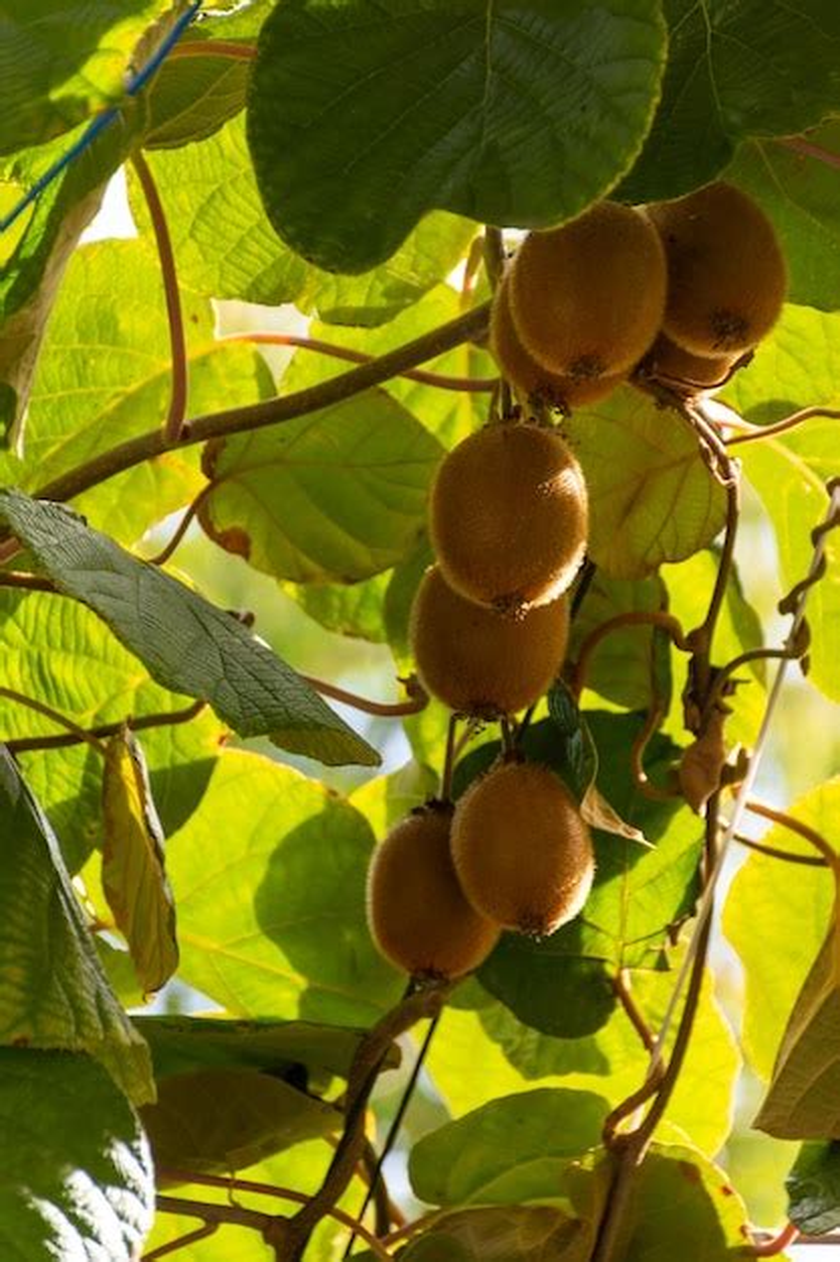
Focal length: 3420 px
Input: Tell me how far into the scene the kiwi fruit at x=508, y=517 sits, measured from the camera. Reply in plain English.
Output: The depth of the kiwi fruit at x=508, y=517 is 113.5cm.
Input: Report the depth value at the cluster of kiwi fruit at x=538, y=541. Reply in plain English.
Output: From the lens, the cluster of kiwi fruit at x=538, y=541 is about 113.4cm away.
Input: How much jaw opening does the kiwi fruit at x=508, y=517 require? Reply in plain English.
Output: The estimated width of the kiwi fruit at x=508, y=517 is 5.3cm.
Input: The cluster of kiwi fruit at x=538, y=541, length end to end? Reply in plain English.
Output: The true length of the cluster of kiwi fruit at x=538, y=541, not its pixel size, is 27.5cm.
